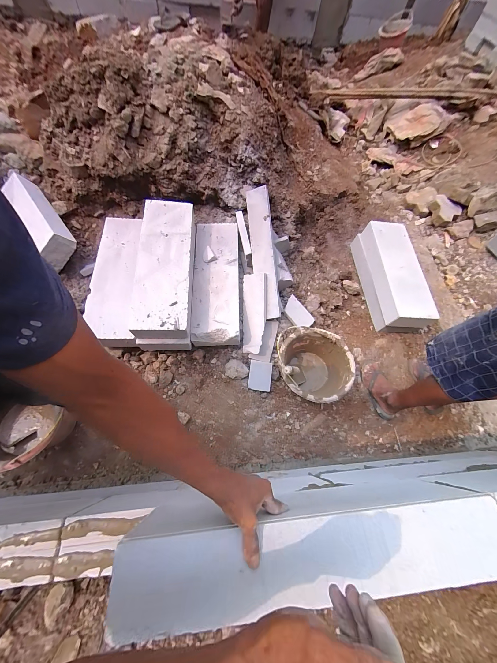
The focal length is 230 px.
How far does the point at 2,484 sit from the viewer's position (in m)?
0.793

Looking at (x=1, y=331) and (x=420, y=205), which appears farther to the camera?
(x=420, y=205)

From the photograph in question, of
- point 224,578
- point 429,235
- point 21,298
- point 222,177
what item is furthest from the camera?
point 429,235

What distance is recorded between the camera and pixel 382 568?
12.73 inches

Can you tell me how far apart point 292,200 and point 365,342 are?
2.578ft

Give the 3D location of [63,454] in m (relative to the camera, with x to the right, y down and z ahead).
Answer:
(-0.684, 0.456, 0.851)

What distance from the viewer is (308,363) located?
42.51 inches

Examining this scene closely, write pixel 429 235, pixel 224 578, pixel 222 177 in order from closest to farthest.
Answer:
pixel 224 578 → pixel 222 177 → pixel 429 235

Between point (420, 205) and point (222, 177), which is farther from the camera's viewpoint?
point (420, 205)

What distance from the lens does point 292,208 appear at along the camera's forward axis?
1142 mm

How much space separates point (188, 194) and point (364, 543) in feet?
4.206

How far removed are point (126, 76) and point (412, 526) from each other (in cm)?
144.6

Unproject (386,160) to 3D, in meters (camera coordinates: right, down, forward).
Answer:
(0.939, -1.159, 1.561)

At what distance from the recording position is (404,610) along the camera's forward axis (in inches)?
29.12

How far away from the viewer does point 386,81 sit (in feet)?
5.778

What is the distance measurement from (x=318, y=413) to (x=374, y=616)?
0.821m

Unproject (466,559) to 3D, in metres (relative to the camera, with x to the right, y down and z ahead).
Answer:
(0.321, 0.337, 0.339)

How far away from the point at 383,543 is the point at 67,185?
1.496 m

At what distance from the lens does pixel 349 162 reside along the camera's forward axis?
1444mm

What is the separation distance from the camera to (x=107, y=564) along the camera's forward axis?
0.444 meters

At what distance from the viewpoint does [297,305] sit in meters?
1.091

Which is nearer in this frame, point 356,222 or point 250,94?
point 250,94

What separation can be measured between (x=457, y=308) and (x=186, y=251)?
141.2cm
